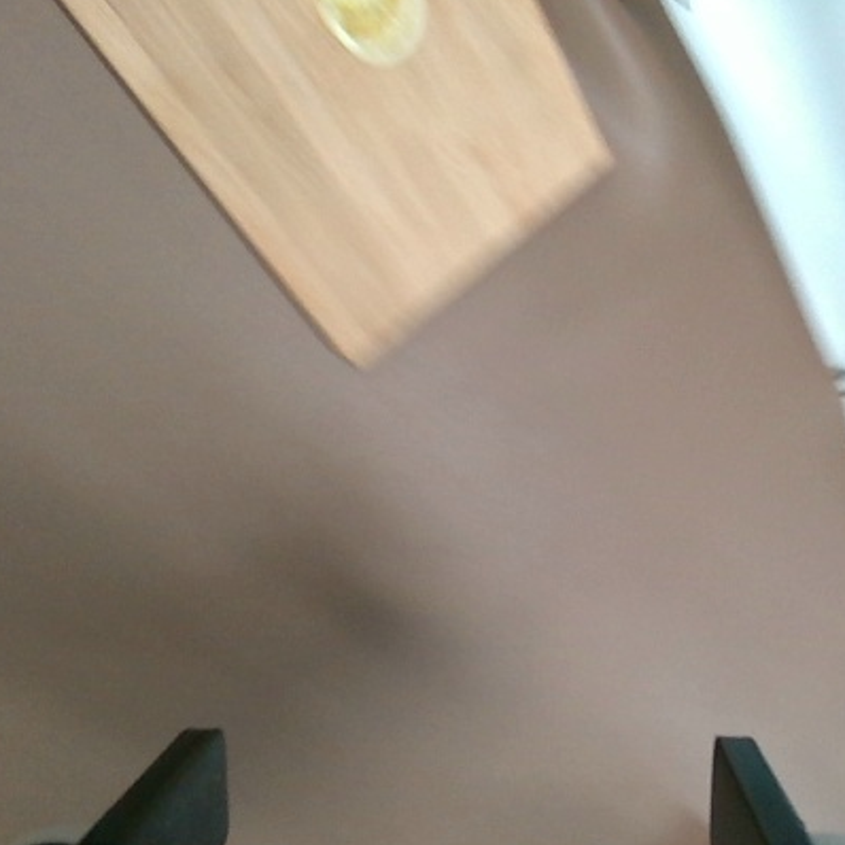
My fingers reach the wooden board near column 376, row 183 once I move 82 millimetres left, 211 millimetres up and 374 millimetres forward.
